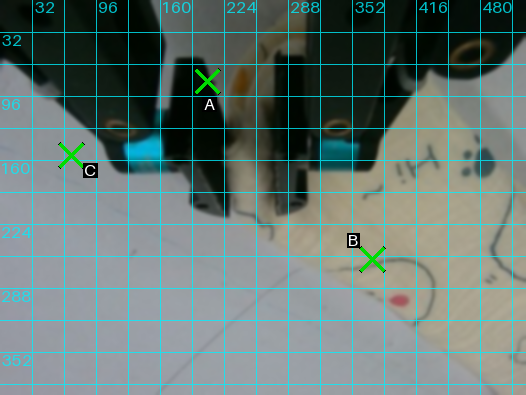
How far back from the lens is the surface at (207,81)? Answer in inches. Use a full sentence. The camera is separated from the surface at (207,81) by 3.2in.
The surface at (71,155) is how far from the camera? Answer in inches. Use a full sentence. The camera is separated from the surface at (71,155) by 4.7in.
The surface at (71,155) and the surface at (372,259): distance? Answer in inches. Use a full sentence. The surface at (71,155) and the surface at (372,259) sit about 4.1in from each other.
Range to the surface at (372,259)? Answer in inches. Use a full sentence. From the lens, the surface at (372,259) is about 4.5in away.
